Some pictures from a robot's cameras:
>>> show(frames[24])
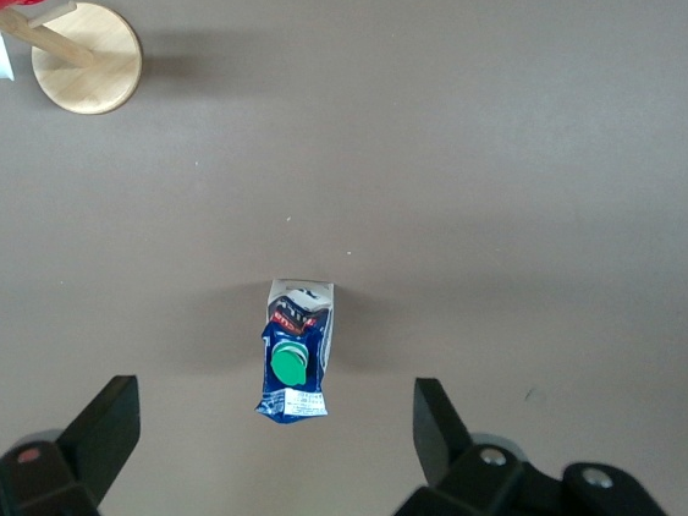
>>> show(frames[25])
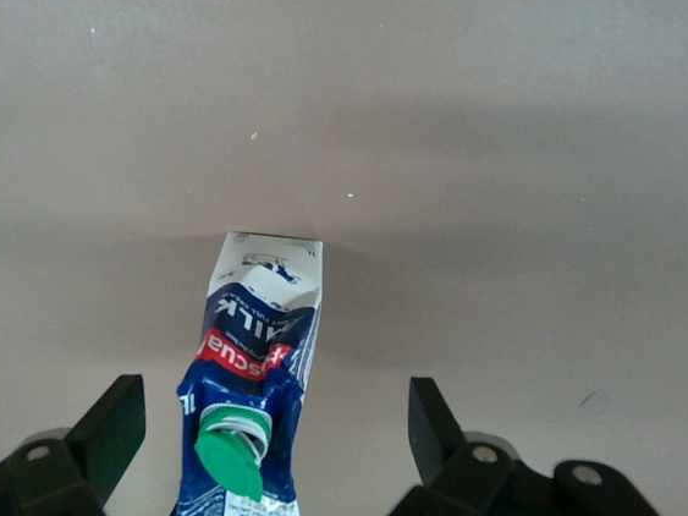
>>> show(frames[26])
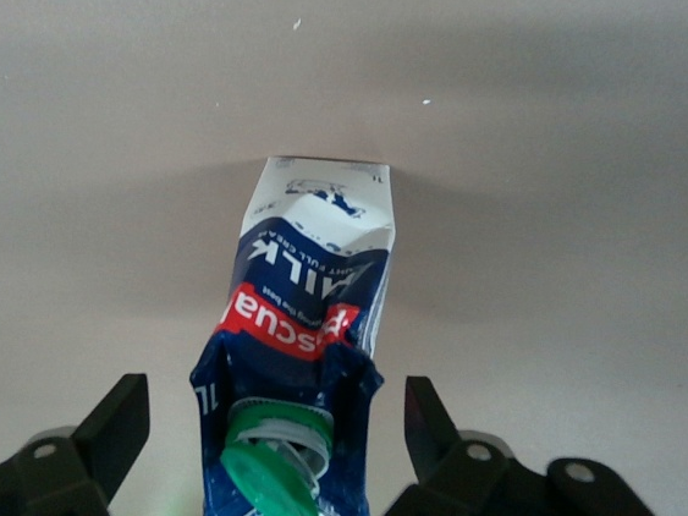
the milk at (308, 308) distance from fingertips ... 0.037 m.
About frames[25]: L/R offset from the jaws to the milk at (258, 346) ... Left 0.014 m.
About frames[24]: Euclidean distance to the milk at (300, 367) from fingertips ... 0.233 m.
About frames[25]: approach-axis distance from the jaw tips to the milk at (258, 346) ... 0.074 m.
